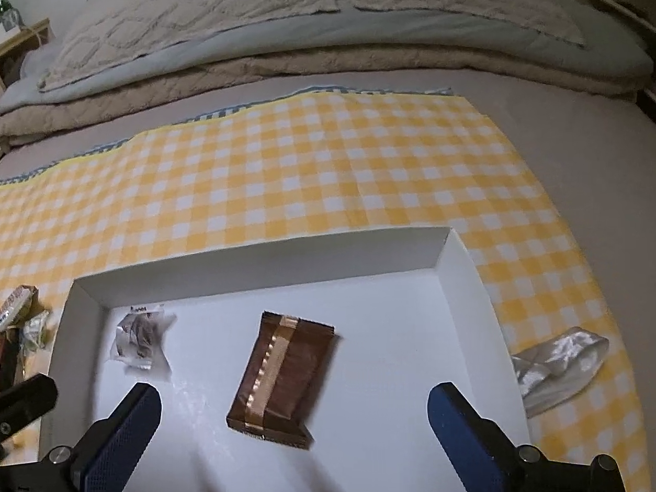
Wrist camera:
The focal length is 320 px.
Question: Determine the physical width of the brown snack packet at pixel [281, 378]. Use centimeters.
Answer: 5.3 cm

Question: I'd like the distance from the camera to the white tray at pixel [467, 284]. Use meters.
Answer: 0.207 m

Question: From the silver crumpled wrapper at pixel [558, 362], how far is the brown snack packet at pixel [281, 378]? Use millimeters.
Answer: 213 mm

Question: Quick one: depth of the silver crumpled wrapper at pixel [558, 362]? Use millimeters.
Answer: 181 mm

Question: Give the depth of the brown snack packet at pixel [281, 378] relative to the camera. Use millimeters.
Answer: 211 mm

